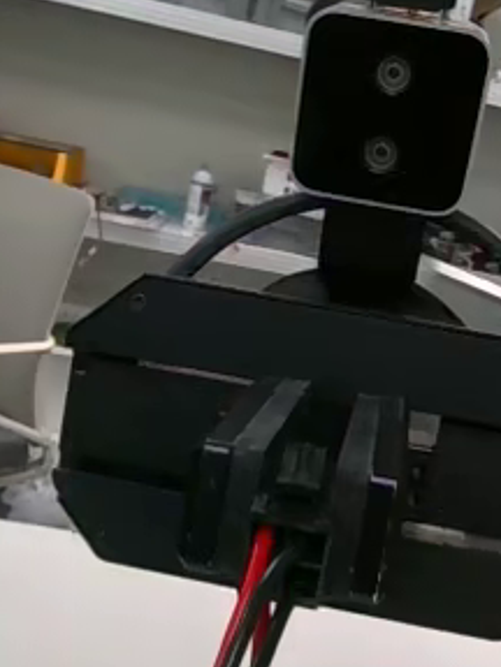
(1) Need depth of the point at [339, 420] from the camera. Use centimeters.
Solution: 18.8 centimeters from the camera.
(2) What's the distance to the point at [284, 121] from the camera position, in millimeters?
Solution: About 2895 millimeters from the camera.
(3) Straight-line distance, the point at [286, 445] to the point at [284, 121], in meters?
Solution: ~2.835 meters
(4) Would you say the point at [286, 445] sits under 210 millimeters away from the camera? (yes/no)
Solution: Yes.
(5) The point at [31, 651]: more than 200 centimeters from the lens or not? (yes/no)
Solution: No.
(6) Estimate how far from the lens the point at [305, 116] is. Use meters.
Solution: 0.220 meters.
